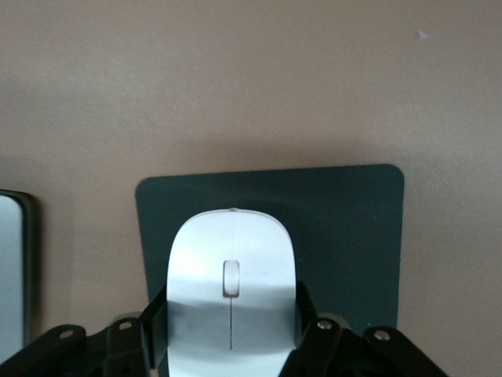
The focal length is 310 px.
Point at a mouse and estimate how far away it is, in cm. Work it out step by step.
Position in the image: (230, 294)
Endpoints: (166, 292), (295, 292)
Apparent span = 295 - 166 = 129 px
Physical span ~ 5.4 cm
Distance from the camera = focal length * physical span / apparent span = 310 * 5.4 / 129 = 13.0 cm
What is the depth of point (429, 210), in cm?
19.2
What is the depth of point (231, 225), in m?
0.131
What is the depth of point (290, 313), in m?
0.128
